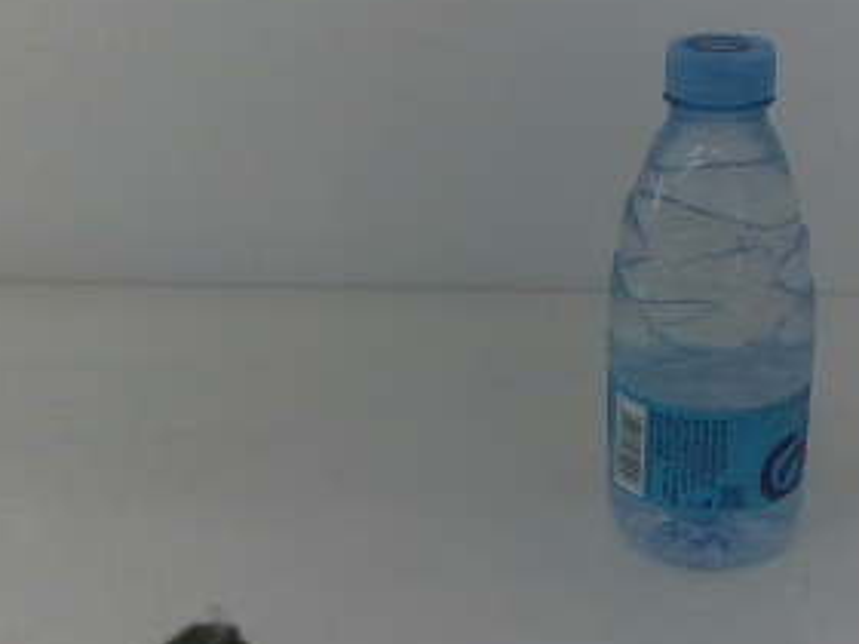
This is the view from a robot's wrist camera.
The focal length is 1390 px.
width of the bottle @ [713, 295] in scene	62 mm
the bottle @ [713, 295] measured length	165 mm
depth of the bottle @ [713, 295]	407 mm
